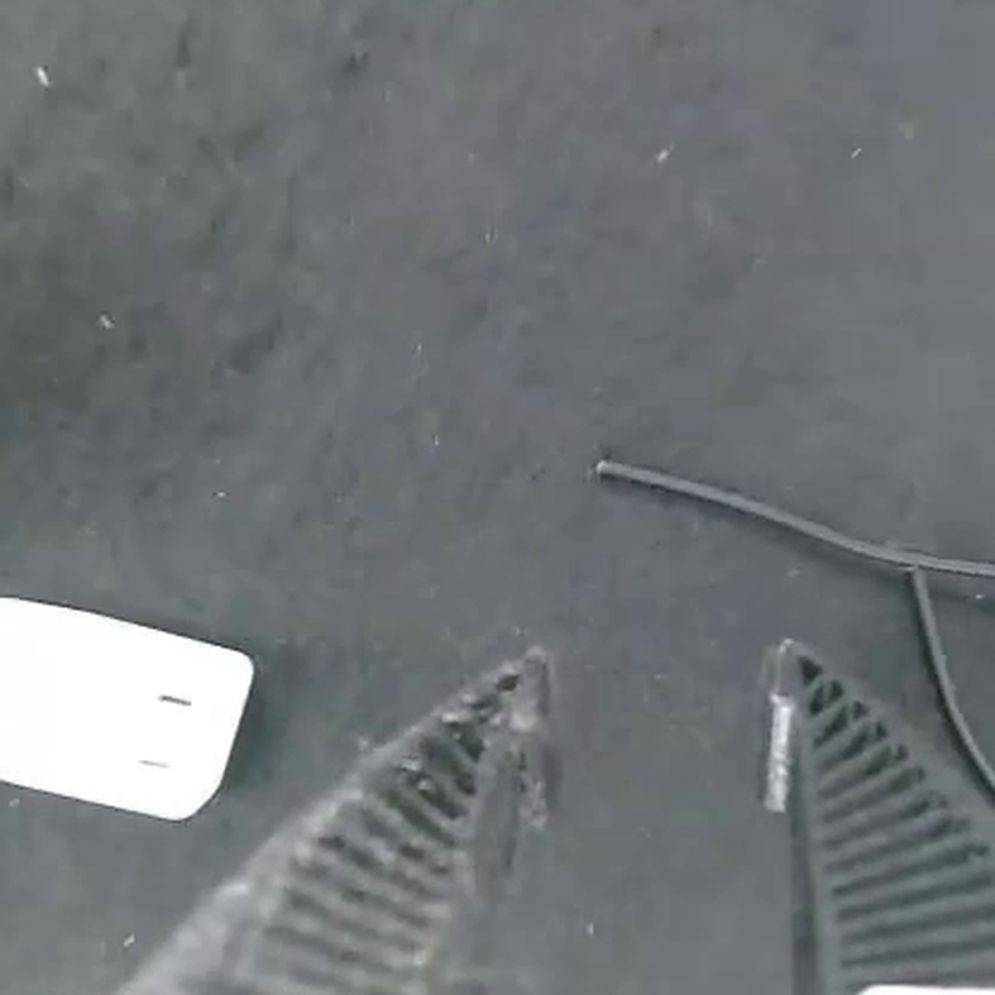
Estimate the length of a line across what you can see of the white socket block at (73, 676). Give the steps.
True size ≈ 3.3 cm
Opposite edges: (50, 790), (87, 614)
Size in the image = √((87 - 50)² + (790 - 614)²) = 180 px
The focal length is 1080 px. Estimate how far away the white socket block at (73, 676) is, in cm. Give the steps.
Distance = focal length · true size / size in the image = 1080 · 3.3 / 180 = 19.8 cm
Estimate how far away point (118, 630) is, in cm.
20.1
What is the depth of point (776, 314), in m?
0.235
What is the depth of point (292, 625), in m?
0.211
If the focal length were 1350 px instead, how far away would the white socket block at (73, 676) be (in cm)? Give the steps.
Distance = focal length · true size / size in the image = 1350 · 3.3 / 180 = 24.8 cm
